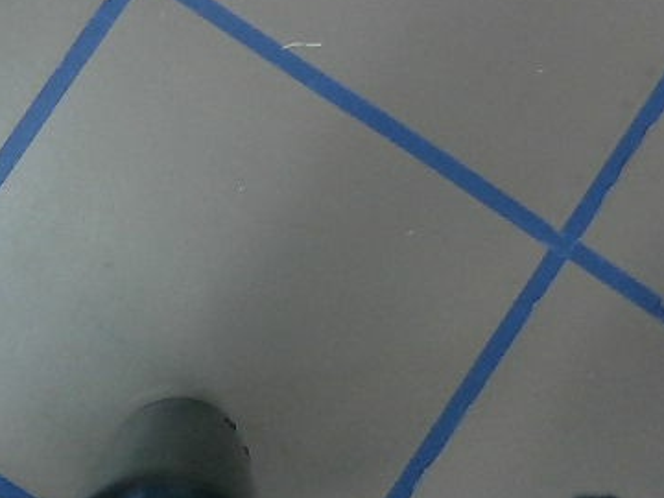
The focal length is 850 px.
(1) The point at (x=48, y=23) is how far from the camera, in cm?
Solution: Roughly 39.8 centimeters from the viewpoint.
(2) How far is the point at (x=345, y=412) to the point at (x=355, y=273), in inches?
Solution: My estimate is 2.7 inches.
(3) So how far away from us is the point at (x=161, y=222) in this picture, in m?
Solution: Estimated at 0.411 meters.
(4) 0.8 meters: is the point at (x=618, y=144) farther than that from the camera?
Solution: No.
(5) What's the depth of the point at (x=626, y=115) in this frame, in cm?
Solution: 45.1 centimeters.
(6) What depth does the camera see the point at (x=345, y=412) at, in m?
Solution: Approximately 0.430 meters.
